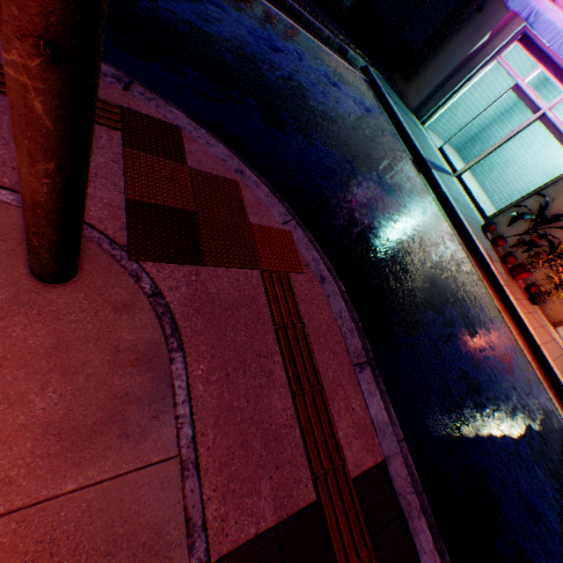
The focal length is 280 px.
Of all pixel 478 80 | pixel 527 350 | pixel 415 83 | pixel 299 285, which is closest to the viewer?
pixel 299 285

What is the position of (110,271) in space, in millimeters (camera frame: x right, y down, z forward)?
(-1024, -61, 1686)

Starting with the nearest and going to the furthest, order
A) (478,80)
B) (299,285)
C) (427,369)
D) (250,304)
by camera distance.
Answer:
1. (250,304)
2. (299,285)
3. (427,369)
4. (478,80)

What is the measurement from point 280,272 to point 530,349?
21.0 feet

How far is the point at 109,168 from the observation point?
2006mm

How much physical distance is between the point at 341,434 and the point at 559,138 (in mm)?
9720

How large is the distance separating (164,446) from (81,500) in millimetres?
359

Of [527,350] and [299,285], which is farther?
[527,350]

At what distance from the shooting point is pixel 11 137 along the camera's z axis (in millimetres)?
1720

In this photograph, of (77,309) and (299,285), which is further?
(299,285)

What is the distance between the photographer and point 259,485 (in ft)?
5.24

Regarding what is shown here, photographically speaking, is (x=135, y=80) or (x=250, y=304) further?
(x=135, y=80)

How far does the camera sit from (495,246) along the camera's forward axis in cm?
760

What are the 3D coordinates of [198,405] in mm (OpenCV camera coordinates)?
(-476, 712, 1610)

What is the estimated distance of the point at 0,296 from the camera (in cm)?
134

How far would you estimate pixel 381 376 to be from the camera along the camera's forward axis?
2.94 m

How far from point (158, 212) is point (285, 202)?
1705 millimetres

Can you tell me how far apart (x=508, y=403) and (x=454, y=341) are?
1299mm

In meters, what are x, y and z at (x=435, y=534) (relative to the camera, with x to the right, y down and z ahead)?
(1.30, 2.13, 2.38)

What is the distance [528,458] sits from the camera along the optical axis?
386 cm

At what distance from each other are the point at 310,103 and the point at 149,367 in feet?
18.7

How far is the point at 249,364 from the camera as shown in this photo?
191cm

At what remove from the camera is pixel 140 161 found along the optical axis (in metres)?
2.18
